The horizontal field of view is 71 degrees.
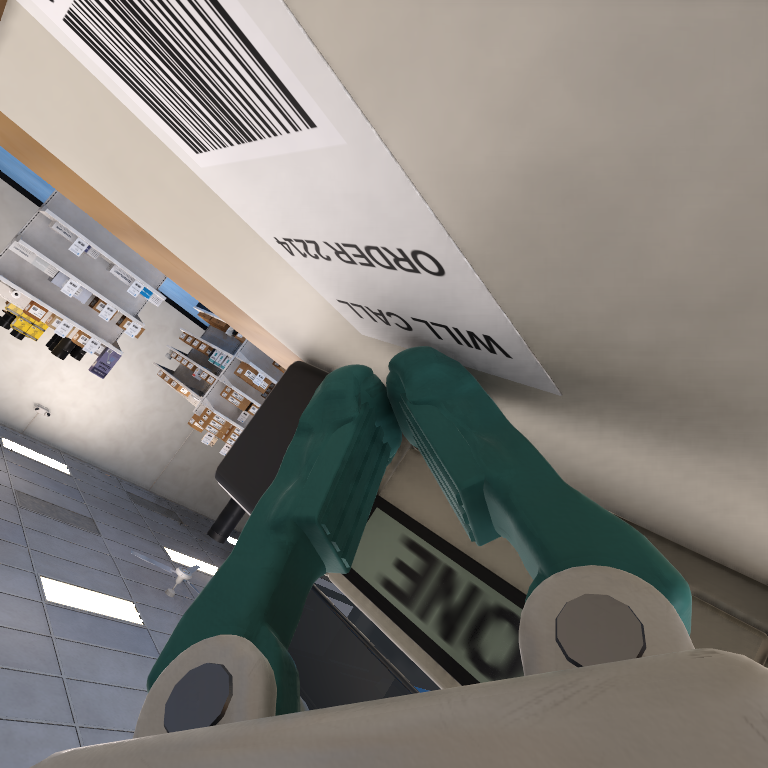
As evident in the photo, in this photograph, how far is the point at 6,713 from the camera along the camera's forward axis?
3.811 m

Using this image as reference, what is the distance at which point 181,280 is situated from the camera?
0.318 metres

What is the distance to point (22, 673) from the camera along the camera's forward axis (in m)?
4.273

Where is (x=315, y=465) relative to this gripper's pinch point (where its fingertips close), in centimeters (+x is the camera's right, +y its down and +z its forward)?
(-1.5, 1.3, -2.5)

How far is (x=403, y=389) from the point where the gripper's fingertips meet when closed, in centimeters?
1.5

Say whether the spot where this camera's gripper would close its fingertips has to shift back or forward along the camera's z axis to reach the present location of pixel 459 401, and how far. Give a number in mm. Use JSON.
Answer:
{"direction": "back", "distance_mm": 23}

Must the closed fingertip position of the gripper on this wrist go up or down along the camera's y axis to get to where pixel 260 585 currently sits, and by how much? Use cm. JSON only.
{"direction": "down", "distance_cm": 2.9}

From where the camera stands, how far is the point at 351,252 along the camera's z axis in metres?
0.091

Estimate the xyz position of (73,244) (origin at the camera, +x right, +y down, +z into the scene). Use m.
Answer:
(-2.719, -1.221, 4.654)

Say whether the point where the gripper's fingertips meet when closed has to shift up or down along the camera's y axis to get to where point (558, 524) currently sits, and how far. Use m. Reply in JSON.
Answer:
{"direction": "down", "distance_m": 0.018}

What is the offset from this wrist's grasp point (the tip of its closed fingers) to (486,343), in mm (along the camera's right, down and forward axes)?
(15, -9, -32)

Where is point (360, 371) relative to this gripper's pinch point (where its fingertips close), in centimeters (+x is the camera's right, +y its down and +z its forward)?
(-0.7, -0.5, -1.2)

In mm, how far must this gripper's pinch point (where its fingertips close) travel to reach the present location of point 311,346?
85

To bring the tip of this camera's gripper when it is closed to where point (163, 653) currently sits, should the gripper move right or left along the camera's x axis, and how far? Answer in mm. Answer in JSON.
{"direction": "left", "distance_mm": 34}

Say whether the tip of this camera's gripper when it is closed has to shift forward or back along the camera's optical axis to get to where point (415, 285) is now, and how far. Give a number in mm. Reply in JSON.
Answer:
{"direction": "back", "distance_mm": 36}

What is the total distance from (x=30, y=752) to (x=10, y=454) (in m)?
6.317

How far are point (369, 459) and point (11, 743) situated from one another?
494.9 centimetres

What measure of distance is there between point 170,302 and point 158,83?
468.78 inches

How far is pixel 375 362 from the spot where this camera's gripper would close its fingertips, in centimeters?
3.7

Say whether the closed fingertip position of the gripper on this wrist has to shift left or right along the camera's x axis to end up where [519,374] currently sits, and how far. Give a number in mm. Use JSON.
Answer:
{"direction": "right", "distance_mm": 22}
